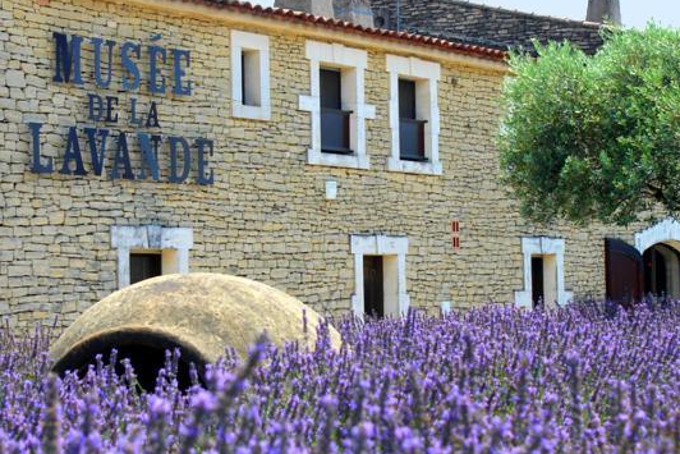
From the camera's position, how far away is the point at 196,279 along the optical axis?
26.1 ft

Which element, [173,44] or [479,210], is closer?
[173,44]

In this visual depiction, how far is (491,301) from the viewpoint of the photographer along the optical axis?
18.8 m

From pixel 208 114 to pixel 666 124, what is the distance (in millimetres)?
5458

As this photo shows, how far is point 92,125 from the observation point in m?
13.6

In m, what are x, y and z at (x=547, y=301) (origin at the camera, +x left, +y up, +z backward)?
(-3.14, -1.12, -20.18)

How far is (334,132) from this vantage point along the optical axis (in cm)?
1707

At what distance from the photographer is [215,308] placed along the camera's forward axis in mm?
7508

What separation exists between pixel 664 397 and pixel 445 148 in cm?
1261

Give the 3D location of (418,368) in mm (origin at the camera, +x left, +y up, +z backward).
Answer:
(-349, -630, -5899)

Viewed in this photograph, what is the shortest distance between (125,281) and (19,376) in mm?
6960

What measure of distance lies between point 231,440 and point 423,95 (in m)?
14.7

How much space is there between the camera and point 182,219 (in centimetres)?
1441

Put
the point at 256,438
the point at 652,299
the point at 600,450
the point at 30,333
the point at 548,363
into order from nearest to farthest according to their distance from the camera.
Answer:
the point at 256,438, the point at 600,450, the point at 548,363, the point at 30,333, the point at 652,299

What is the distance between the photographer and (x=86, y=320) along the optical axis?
26.1ft

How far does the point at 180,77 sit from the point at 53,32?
175 centimetres

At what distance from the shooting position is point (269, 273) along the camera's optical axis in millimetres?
15393

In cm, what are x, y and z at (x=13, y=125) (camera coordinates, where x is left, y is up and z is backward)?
(318, 98, -1282)

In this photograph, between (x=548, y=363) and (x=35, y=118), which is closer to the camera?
(x=548, y=363)

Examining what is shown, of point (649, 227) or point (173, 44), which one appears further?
point (649, 227)

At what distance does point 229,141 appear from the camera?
15.2 metres

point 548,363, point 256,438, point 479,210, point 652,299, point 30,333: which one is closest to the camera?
point 256,438

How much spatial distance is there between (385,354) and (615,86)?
430 inches
